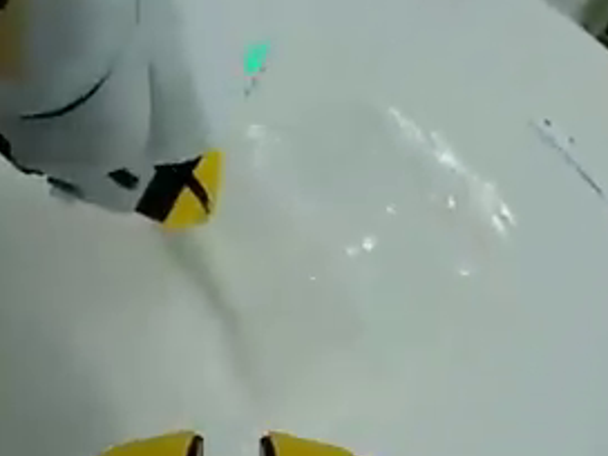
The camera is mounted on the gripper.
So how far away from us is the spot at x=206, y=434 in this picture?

199 millimetres

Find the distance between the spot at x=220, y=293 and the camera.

245 millimetres

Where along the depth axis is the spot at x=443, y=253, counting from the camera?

313 millimetres

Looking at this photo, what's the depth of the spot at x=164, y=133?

97 millimetres

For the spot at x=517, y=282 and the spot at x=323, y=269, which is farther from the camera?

The spot at x=517, y=282

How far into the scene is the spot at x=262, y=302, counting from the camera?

251 millimetres

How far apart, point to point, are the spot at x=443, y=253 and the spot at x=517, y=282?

65 millimetres

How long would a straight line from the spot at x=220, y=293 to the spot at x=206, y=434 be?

76 millimetres

